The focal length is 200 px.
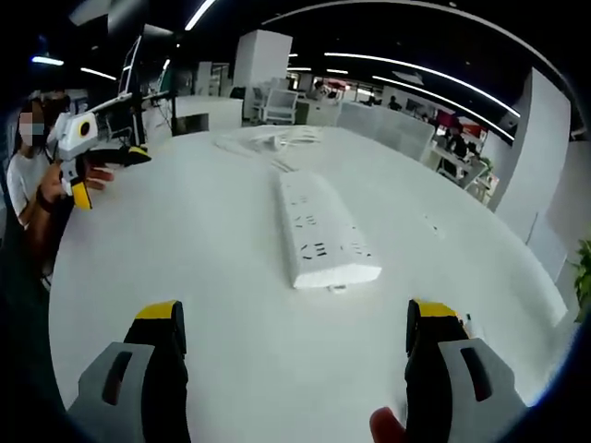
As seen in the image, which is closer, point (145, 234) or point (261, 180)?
point (145, 234)

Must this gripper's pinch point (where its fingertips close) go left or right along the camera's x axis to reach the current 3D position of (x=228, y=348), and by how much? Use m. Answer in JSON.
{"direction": "left", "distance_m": 0.065}

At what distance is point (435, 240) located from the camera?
282 mm

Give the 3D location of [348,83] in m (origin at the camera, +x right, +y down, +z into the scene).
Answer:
(1.403, -3.641, 4.137)

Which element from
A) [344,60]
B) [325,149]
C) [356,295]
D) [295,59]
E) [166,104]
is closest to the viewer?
[356,295]

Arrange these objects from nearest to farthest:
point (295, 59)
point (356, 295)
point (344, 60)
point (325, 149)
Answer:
1. point (356, 295)
2. point (325, 149)
3. point (344, 60)
4. point (295, 59)

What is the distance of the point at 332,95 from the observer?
4463mm

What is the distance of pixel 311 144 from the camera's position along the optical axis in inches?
22.65

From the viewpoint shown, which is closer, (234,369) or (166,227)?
(234,369)

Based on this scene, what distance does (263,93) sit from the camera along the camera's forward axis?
11.328ft

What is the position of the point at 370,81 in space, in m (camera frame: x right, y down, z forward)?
(1.918, -3.550, 3.807)

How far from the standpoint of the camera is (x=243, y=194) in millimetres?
301

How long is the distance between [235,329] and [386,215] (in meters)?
0.29

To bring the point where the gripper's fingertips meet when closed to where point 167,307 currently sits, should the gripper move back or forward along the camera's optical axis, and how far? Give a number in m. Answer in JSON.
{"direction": "back", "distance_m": 0.050}

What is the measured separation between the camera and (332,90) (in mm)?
4410

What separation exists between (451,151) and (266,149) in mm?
2934

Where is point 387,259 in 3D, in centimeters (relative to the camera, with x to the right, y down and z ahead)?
(11.9, 5.2, 23.1)

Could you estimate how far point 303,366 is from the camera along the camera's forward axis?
121 mm

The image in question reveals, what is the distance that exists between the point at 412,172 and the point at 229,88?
207.39 inches

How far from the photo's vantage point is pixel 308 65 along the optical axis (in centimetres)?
430.8

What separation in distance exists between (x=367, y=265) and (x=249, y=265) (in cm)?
12.0

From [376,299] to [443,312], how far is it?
0.11m

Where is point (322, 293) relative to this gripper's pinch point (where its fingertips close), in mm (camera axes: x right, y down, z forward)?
(15, 18, 54)

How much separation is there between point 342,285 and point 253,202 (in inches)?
6.92

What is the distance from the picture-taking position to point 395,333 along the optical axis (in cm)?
14.9

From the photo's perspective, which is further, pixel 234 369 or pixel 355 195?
pixel 355 195

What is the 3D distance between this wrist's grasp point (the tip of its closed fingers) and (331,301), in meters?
0.06
